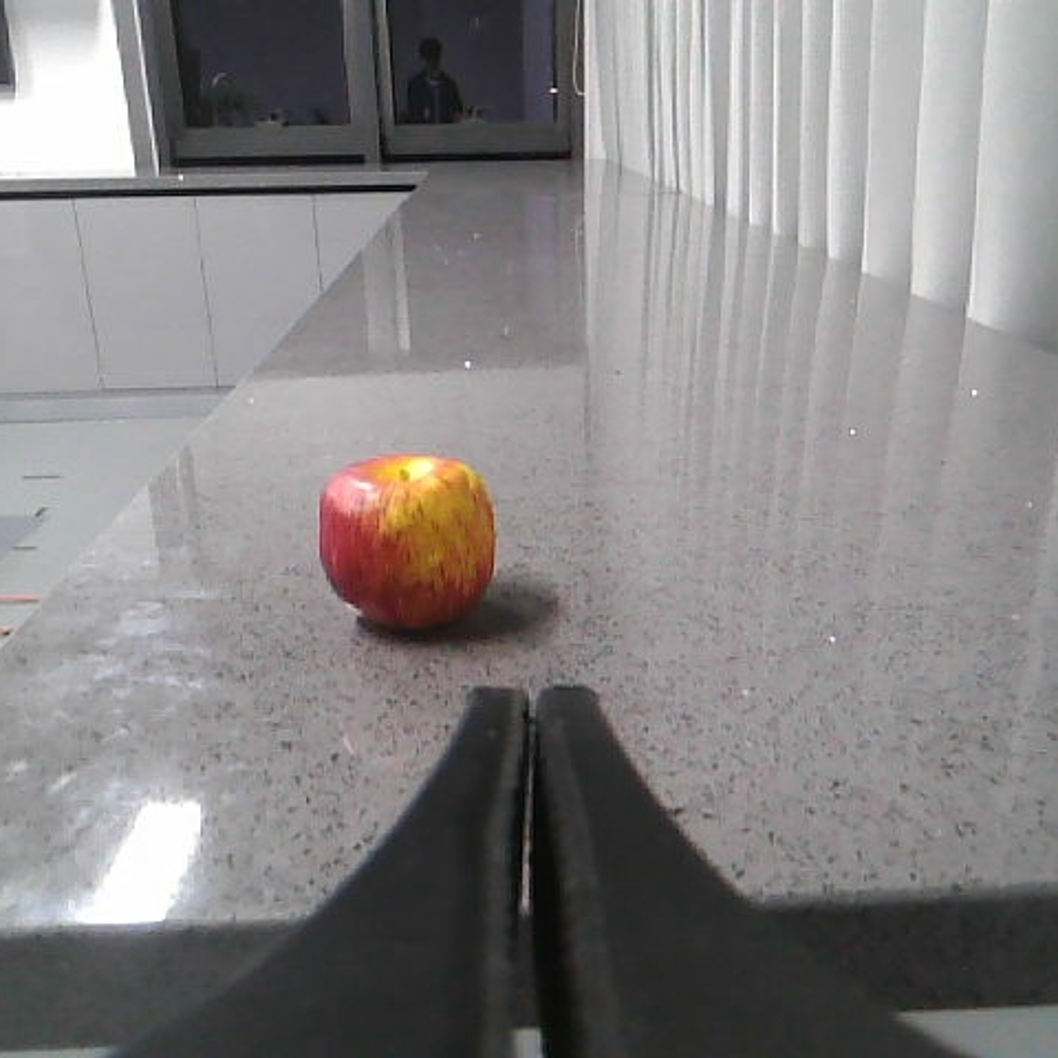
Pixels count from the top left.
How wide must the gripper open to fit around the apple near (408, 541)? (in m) 0.070 m.
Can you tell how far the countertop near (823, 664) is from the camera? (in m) 0.406 m.
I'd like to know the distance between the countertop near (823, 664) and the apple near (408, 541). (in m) 0.163 m.
